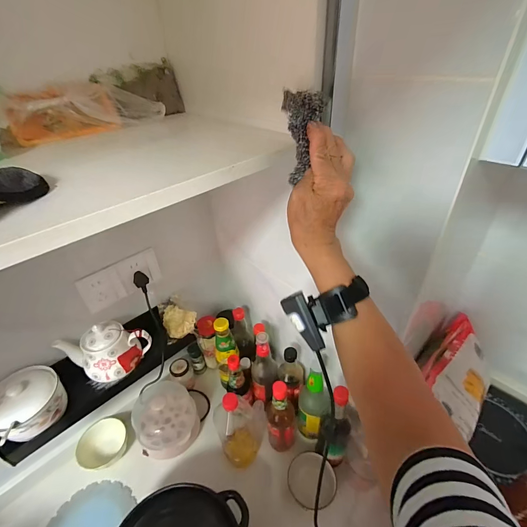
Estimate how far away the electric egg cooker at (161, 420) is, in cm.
75.5
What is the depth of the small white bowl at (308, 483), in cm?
64.3
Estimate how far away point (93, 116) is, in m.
0.427
